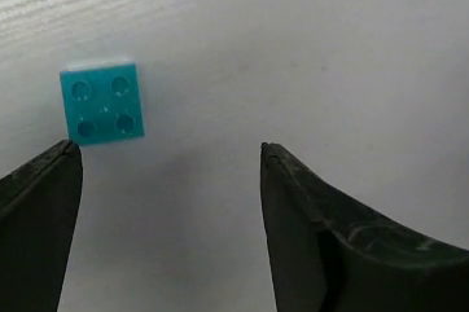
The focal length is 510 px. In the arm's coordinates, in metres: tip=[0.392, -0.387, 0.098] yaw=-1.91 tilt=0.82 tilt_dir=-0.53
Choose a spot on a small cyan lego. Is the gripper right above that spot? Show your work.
Small cyan lego: pixel (102, 102)
Going straight down, the gripper lands at: (144, 123)
Offset right in the image ≈ -0.017 m
Offset up in the image ≈ 0.009 m
Image right, in the arm's axes = (cos(yaw), sin(yaw)) = (cos(-1.91), sin(-1.91)) = (-0.333, -0.943)
Image up, in the arm's axes = (-sin(yaw), cos(yaw)) = (0.943, -0.333)
Move = offset right · image right + offset up · image up = -0.017 · (-0.333, -0.943) + 0.009 · (0.943, -0.333) = (0.014, 0.013) m
Target = tip + move = (0.392, -0.387) + (0.014, 0.013) = (0.406, -0.374) m
Length of the move = √(0.014² + 0.013²) = 0.019 m
Lined up (within 0.02 m)? 0.019 < 0.02, so yes
